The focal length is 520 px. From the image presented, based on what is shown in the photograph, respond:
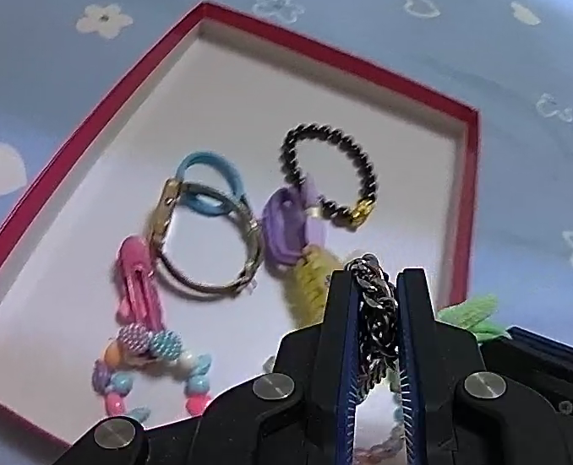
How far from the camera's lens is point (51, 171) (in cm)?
24.1

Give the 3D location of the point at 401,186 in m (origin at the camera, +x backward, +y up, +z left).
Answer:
(-0.319, 0.029, -0.071)

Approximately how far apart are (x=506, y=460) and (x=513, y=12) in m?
0.536

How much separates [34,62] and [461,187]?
0.298 metres

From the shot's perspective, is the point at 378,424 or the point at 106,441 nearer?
the point at 106,441

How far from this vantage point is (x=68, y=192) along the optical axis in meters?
0.261

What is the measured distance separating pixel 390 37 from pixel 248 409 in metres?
0.383

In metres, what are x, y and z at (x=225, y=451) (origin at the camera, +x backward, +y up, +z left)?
(-0.071, -0.032, 0.010)

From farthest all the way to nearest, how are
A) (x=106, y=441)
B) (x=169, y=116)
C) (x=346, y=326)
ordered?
(x=169, y=116), (x=346, y=326), (x=106, y=441)

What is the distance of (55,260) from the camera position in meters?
0.242

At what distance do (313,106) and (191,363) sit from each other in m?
0.192

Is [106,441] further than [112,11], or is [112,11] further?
[112,11]

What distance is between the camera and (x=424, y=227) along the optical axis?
0.999 feet

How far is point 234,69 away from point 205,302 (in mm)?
173

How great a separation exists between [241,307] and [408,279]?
148 mm

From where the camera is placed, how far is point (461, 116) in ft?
1.129

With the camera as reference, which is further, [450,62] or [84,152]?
[450,62]

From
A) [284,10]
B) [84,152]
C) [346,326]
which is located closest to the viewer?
[346,326]

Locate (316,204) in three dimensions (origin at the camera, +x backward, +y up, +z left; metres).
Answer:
(-0.294, 0.016, -0.017)

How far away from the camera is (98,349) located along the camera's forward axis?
0.224m

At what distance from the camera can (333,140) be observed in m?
0.326

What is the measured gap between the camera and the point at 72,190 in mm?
262

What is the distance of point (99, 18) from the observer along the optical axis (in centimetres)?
34.7
